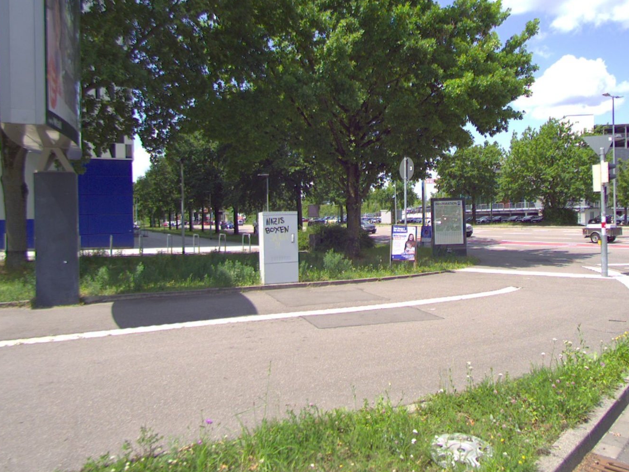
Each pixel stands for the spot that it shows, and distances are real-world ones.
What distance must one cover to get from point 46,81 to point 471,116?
1560 centimetres

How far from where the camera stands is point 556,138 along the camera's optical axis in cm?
5753

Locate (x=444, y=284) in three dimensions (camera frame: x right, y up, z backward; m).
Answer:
(2.84, -1.00, -10.20)

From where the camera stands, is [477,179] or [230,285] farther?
[477,179]

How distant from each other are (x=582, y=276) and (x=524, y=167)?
44452mm

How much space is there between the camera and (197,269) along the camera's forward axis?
39.4 ft

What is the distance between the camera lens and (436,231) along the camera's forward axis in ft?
62.7

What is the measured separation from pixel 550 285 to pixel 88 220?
2352 cm

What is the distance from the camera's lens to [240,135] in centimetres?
1527

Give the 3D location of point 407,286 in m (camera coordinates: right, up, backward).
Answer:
(1.94, -1.01, -9.84)

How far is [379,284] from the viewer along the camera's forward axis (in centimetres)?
1007

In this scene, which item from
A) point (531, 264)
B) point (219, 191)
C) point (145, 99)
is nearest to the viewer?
point (145, 99)

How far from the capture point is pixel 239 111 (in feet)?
47.7

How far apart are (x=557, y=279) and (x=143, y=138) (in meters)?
11.6

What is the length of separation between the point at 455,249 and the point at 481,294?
925cm

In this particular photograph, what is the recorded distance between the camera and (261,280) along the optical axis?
32.0ft

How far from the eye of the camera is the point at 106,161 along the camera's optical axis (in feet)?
86.4

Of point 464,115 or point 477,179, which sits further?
point 477,179

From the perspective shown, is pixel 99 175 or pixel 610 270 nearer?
pixel 610 270

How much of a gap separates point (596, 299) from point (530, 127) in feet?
180

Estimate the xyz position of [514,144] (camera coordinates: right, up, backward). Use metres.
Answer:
(23.25, 10.25, -53.31)

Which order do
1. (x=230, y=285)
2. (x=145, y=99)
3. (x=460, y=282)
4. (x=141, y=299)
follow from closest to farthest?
(x=141, y=299), (x=230, y=285), (x=460, y=282), (x=145, y=99)

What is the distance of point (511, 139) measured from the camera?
53.3m
